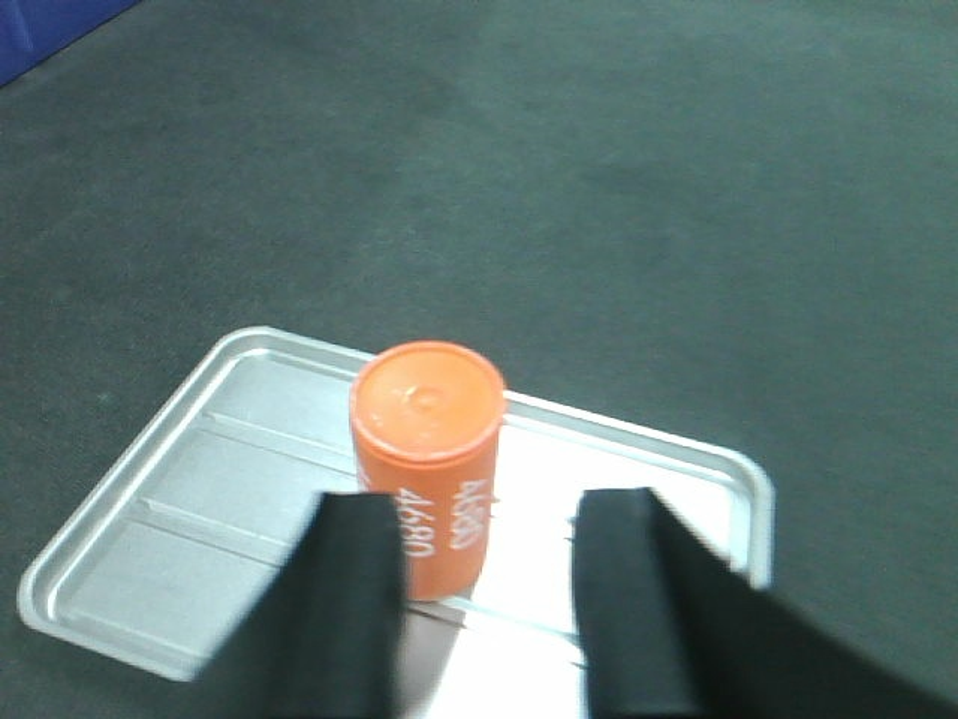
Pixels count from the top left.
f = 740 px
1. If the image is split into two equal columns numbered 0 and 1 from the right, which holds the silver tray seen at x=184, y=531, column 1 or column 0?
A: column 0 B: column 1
B
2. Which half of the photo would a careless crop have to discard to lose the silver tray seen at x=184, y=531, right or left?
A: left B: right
A
